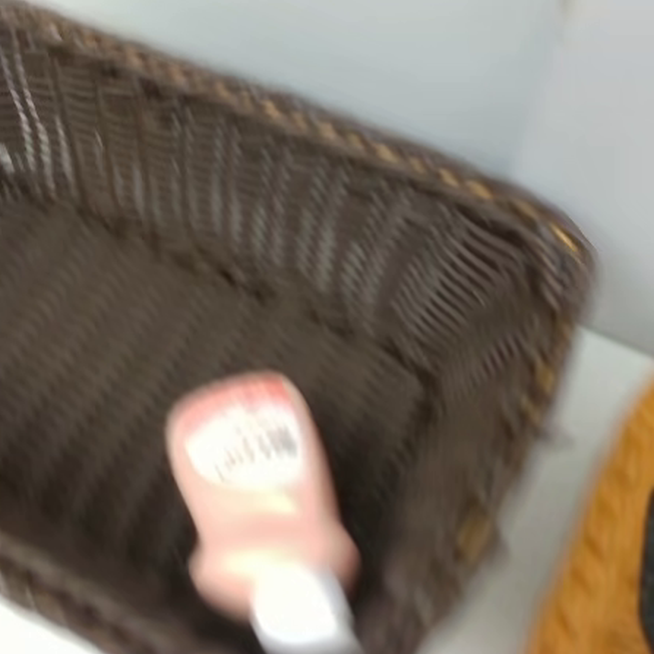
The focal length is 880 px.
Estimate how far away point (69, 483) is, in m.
0.37
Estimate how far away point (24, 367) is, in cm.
39.3
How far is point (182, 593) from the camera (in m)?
0.35
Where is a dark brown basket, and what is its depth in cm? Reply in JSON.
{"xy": [109, 195], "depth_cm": 41.4}
